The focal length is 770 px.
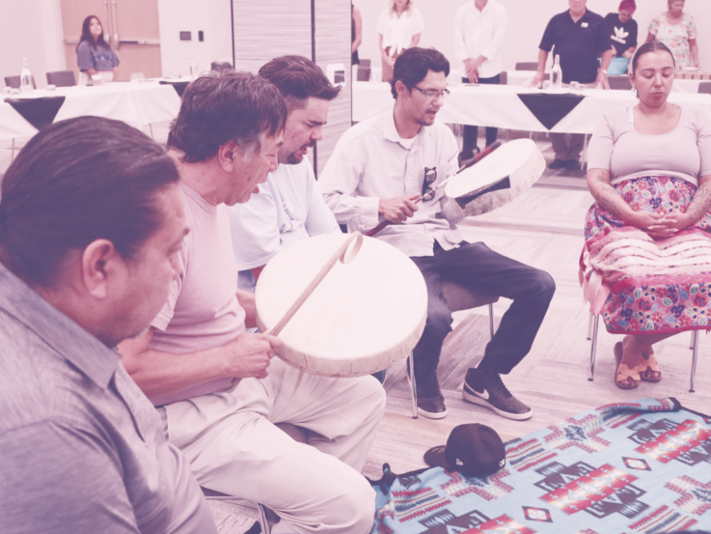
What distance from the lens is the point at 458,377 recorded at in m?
2.97

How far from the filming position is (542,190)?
20.7 feet

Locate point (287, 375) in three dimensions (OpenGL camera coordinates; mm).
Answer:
(-158, -250, -1766)

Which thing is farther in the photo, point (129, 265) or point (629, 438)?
point (629, 438)

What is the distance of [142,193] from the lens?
0.80 meters

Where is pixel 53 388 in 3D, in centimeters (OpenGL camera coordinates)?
(-28, -11, -72)

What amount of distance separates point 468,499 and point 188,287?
1.12m

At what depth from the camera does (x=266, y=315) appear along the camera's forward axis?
161 cm

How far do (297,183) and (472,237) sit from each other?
281 cm

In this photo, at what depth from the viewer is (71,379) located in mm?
749

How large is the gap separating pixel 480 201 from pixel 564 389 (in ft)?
2.85

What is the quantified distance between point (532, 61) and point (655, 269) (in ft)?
25.1

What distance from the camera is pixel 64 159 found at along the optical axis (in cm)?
77

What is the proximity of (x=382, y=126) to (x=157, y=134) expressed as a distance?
726 centimetres

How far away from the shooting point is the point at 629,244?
282cm

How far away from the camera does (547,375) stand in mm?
2987

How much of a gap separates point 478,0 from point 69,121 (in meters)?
7.17

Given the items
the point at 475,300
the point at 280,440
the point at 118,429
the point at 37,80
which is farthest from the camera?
the point at 37,80

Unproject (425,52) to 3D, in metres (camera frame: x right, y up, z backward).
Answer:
(0.25, 0.75, -2.70)

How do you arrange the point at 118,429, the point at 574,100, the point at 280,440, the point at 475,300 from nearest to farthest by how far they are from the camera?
the point at 118,429 → the point at 280,440 → the point at 475,300 → the point at 574,100

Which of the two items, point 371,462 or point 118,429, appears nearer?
point 118,429

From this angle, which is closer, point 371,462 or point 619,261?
point 371,462

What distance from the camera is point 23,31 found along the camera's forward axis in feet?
35.3
